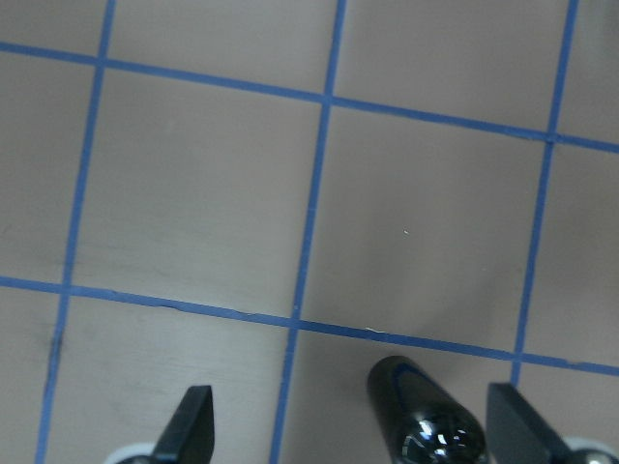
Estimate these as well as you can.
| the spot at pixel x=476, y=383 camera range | 18.8 inches |
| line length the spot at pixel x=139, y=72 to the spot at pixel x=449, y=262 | 15.1 inches |
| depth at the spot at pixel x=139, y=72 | 18.5 inches |
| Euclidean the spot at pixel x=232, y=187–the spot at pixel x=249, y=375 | 7.8 inches |
